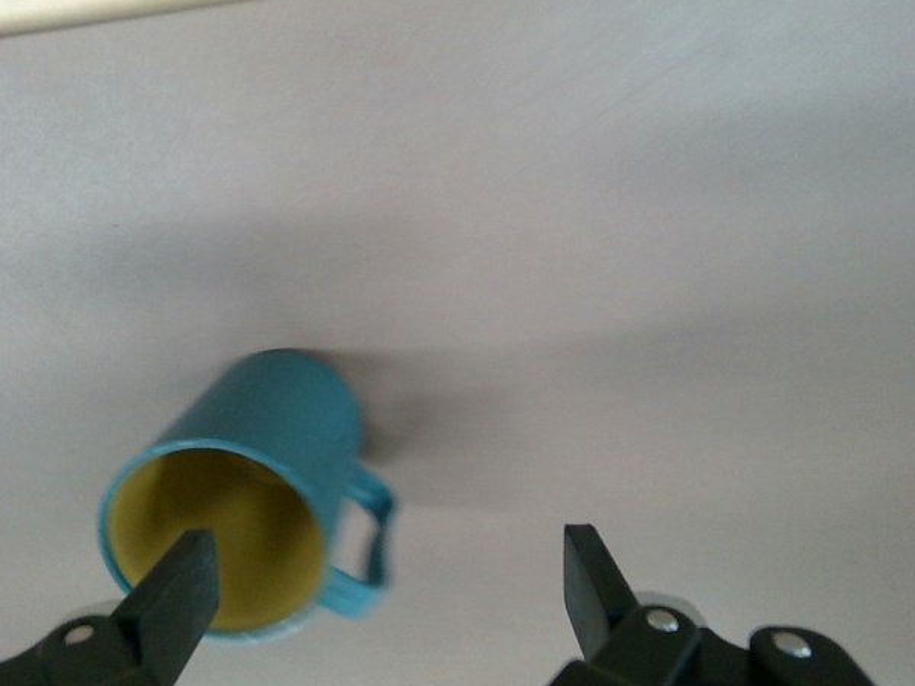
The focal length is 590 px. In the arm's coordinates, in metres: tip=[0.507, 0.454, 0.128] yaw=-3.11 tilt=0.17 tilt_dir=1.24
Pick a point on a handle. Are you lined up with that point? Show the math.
Handle: at (351, 598)
Going straight down, the gripper lands at: (423, 369)
Offset right in the image ≈ -0.025 m
Offset up in the image ≈ -0.072 m
Image right, in the arm's axes = (cos(yaw), sin(yaw)) = (cos(-3.11), sin(-3.11)) = (-1.000, -0.032)
Image up, in the arm's axes = (-sin(yaw), cos(yaw)) = (0.032, -1.000)
Move = offset right × image right + offset up × image up = -0.025 × (-1.000, -0.032) + (-0.072) × (0.032, -1.000) = (0.023, 0.073) m
New position = tip + move = (0.507, 0.454) + (0.023, 0.073) = (0.530, 0.527) m
Distance to move = √(0.023² + 0.073²) = 0.077 m
Lined up (within 0.02 m)? 0.077 ≥ 0.02, so no
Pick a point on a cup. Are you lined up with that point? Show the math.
Cup: at (229, 484)
Going straight down, the gripper lands at: (423, 369)
Offset right in the image ≈ -0.088 m
Offset up in the image ≈ -0.045 m
Image right, in the arm's axes = (cos(yaw), sin(yaw)) = (cos(-3.11), sin(-3.11)) = (-1.000, -0.032)
Image up, in the arm's axes = (-sin(yaw), cos(yaw)) = (0.032, -1.000)
Move = offset right × image right + offset up × image up = -0.088 × (-1.000, -0.032) + (-0.045) × (0.032, -1.000) = (0.087, 0.048) m
New position = tip + move = (0.507, 0.454) + (0.087, 0.048) = (0.594, 0.502) m
Distance to move = √(0.087² + 0.048²) = 0.099 m
Lined up (within 0.02 m)? 0.099 ≥ 0.02, so no
